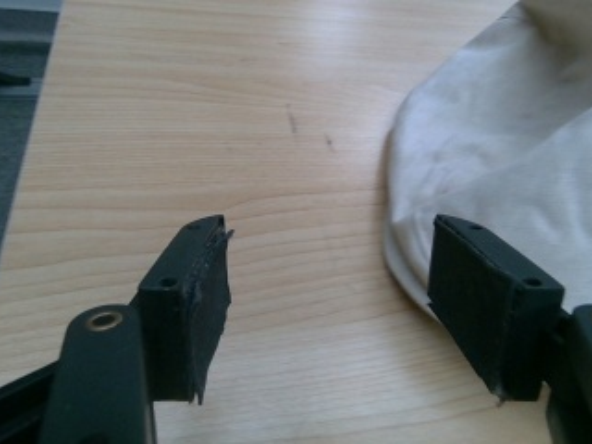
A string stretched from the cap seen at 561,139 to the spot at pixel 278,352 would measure one hundred forty-two millimetres.
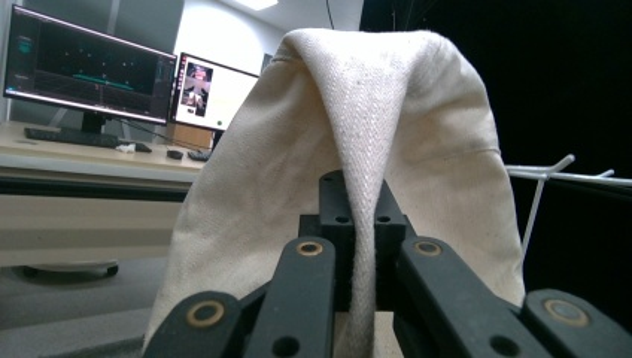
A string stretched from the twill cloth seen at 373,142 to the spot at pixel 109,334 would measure one thousand six hundred eighty millimetres.
